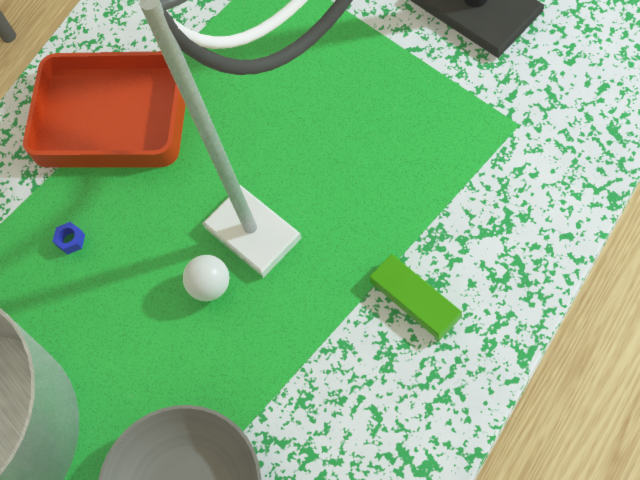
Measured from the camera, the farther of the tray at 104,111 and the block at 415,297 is the tray.
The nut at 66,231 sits 100.8 cm from the camera.
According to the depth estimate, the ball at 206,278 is 93.2 cm from the camera.
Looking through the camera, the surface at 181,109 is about 104.3 cm away.
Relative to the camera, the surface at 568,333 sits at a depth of 155.1 cm.
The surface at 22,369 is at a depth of 95.8 cm.
